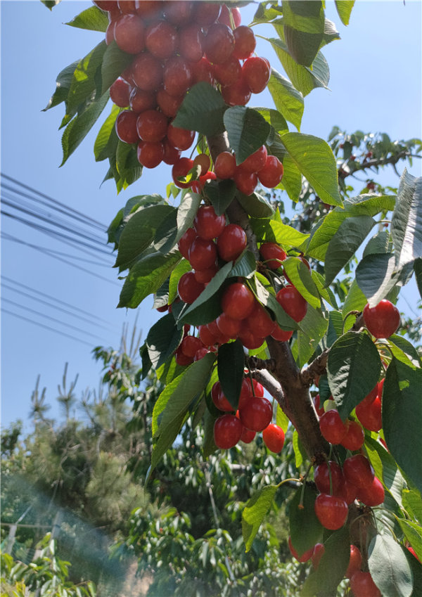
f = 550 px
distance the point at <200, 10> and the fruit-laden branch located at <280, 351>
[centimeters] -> 22.8 cm
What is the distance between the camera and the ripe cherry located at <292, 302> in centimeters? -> 34.7 cm
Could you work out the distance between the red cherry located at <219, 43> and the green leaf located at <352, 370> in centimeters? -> 21.6 cm
